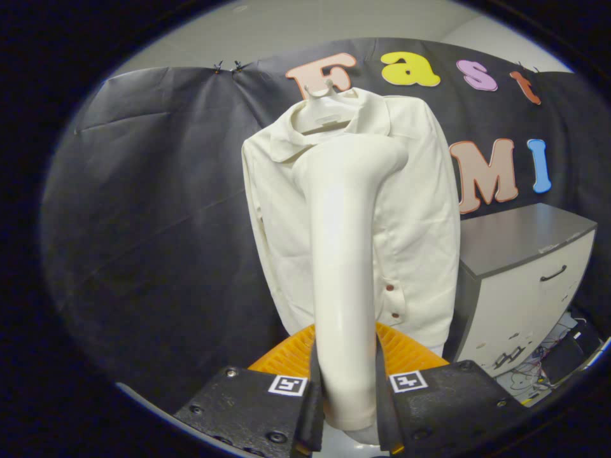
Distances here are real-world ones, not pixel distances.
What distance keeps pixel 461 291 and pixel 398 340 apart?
357mm

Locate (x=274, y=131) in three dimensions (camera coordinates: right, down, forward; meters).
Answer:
(-0.064, -0.201, 0.340)

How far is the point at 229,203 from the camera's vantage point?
59.0cm

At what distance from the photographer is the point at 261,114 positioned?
61.4 cm

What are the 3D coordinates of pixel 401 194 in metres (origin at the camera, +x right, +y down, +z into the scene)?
(0.133, -0.057, 0.268)

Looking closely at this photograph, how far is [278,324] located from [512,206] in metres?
1.012

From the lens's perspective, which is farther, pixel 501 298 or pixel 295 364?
pixel 501 298

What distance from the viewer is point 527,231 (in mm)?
282

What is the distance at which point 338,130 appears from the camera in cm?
29.7

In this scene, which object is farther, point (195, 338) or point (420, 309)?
point (195, 338)

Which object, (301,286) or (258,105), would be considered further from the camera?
(258,105)

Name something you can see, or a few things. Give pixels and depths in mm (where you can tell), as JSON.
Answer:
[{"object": "shirt", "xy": [414, 210], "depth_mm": 266}, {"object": "garment steamer", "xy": [344, 254]}, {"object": "hanger", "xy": [324, 105]}, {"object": "cabinet", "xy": [528, 273]}]

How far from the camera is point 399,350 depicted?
0.272ft

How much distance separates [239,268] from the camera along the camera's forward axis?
0.572 m

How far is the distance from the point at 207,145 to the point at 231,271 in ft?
1.475

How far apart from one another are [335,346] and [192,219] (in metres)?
0.546

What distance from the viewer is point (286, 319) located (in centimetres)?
42.7

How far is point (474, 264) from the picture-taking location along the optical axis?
27.9cm
